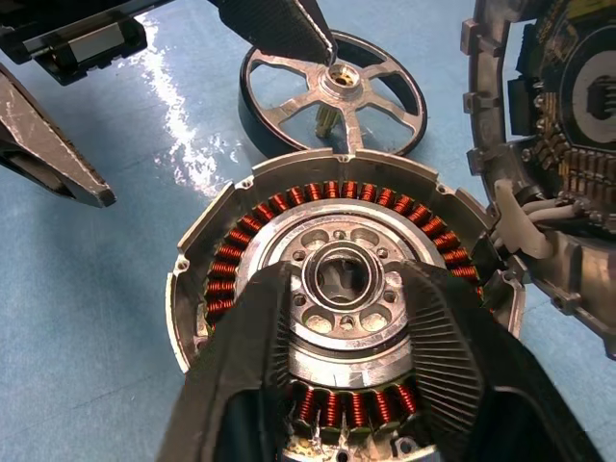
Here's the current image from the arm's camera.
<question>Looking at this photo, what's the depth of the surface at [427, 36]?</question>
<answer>0.235 meters</answer>
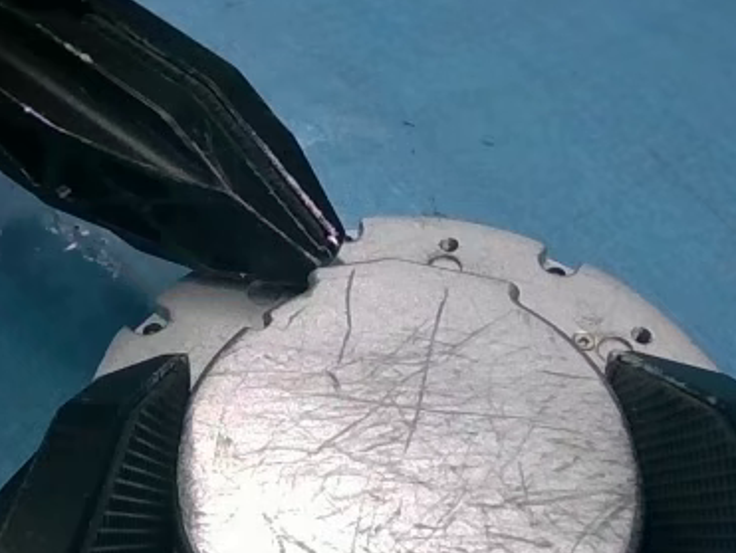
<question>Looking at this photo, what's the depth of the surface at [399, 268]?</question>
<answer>0.113 meters</answer>
